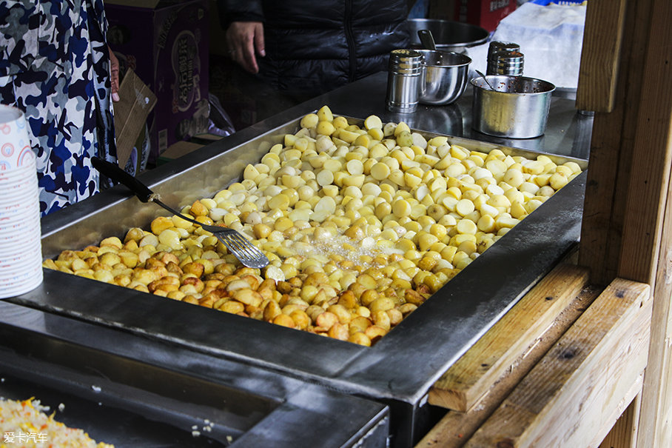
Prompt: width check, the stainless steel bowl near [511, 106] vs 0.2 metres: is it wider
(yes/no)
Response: no

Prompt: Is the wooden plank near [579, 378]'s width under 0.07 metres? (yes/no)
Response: no

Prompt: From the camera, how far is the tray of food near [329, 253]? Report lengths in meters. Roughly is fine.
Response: 1.9 metres

